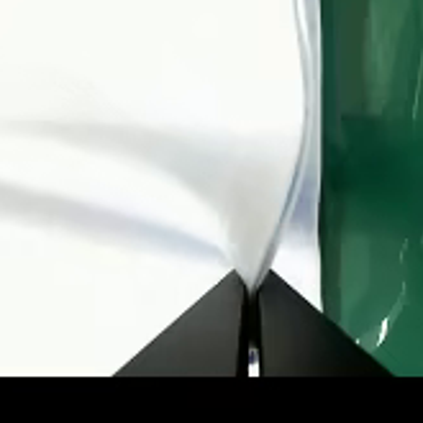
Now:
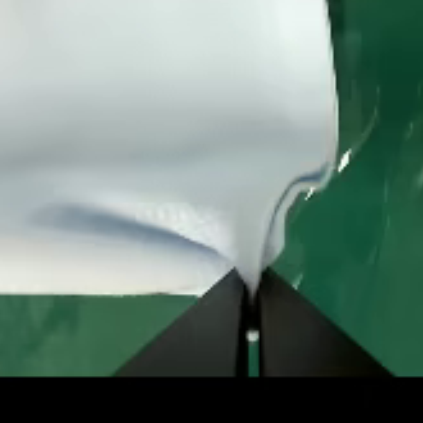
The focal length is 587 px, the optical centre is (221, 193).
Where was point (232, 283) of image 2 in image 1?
on the gripper
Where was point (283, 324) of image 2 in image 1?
on the gripper
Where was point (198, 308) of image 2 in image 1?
on the gripper
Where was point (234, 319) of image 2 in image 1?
on the gripper
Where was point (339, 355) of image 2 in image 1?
on the gripper
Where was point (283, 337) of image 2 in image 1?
on the gripper
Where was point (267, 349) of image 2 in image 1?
on the gripper
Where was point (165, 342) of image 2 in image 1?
on the gripper
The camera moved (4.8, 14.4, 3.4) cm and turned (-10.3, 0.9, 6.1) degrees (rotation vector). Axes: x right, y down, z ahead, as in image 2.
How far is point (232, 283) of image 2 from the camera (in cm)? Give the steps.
Match in image 1: it moves with the camera, so can't triangulate
Depth ≈ 15.2 cm
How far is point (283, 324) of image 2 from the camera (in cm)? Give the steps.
Match in image 1: it moves with the camera, so can't triangulate
Depth ≈ 12.8 cm
